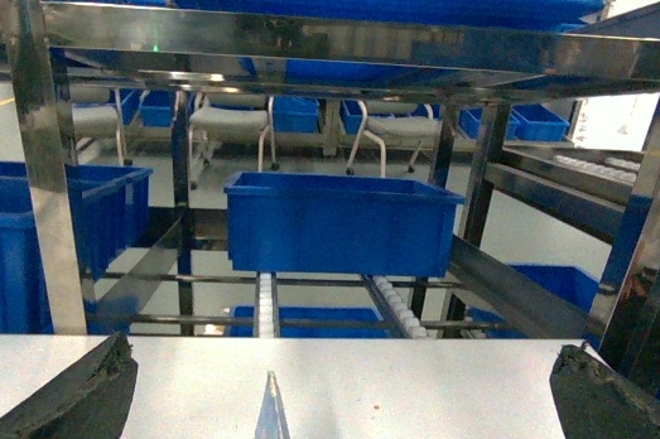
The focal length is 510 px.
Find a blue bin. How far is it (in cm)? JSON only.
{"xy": [293, 222], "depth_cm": 99.3}
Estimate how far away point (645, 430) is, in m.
0.077
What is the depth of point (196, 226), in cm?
132.2
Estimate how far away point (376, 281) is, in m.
1.020
